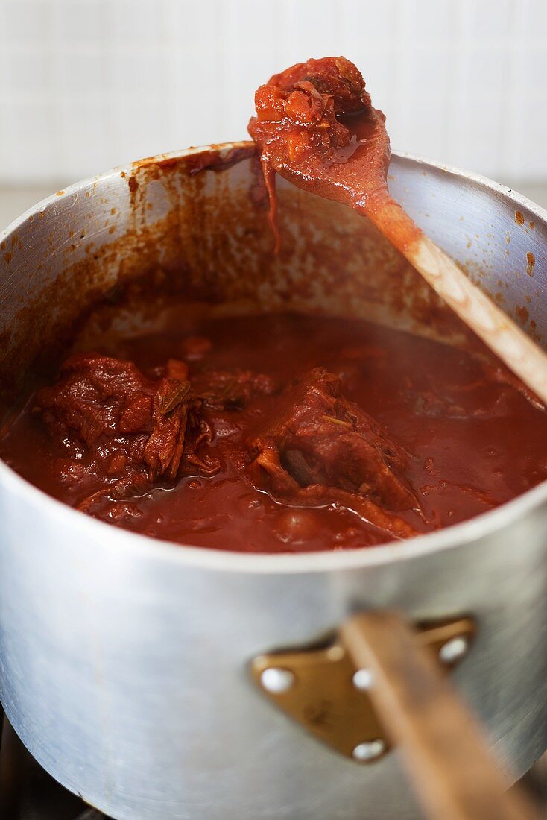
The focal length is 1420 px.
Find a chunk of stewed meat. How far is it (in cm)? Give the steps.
Position in the image: (125, 420)
Endpoints: (42, 390), (219, 465)
Span in pixels = √((219 − 42)² + (465 − 390)²) = 192 px
Physical span ≈ 8.0 cm
Distance from the camera = focal length × physical span / span in pixels = 1420 × 8.0 / 192 = 59.2 cm
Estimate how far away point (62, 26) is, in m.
0.767
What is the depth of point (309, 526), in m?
0.541
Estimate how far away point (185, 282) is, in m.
0.670
